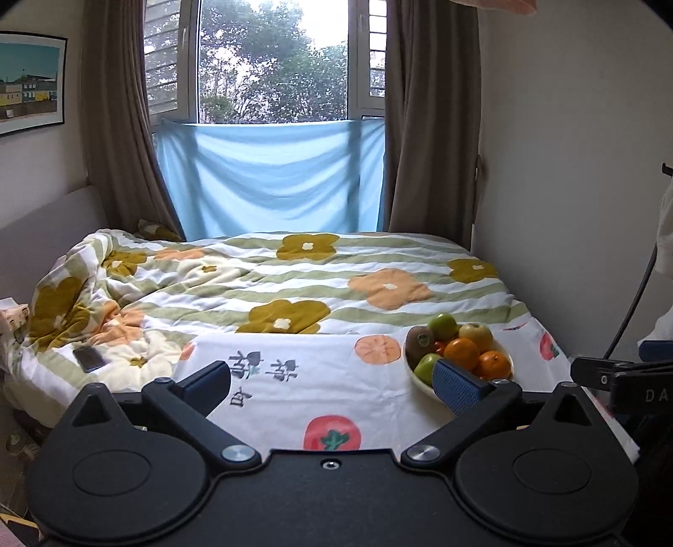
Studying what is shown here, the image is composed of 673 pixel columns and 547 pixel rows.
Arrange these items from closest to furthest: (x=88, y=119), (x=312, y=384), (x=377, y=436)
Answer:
(x=377, y=436) < (x=312, y=384) < (x=88, y=119)

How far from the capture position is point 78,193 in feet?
3.916

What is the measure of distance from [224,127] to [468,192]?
138.6 centimetres

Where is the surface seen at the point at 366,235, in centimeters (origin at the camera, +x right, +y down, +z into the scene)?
(16.9, -27.1, 150.2)

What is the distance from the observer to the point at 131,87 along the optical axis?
1152 millimetres

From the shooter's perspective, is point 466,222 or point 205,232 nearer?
point 466,222

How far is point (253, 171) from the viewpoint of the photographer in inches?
64.56

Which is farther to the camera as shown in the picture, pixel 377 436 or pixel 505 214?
pixel 505 214

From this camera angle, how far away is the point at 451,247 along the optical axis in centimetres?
147.9

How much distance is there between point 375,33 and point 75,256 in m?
1.815

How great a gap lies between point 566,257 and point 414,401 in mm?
923

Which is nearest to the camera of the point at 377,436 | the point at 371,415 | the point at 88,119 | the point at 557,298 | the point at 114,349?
the point at 377,436

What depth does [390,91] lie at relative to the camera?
52.77 inches

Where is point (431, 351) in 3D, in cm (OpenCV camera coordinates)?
(16.2, 9.6, 48.5)

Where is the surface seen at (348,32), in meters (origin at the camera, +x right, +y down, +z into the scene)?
(0.095, -1.432, 1.289)

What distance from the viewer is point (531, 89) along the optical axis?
2.957ft

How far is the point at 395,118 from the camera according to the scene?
4.680 feet

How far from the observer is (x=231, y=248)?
138.3cm

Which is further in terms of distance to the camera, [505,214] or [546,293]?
[505,214]

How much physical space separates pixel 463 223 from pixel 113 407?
180.0 cm

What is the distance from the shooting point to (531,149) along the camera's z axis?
1.014 metres

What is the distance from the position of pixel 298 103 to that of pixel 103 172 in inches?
47.10

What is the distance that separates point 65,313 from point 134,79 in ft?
4.126
